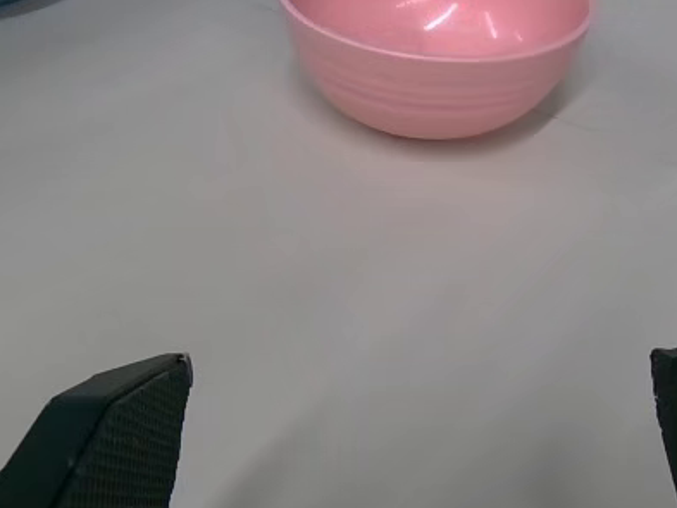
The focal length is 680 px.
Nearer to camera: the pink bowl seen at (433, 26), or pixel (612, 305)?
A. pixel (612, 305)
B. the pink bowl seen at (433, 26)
A

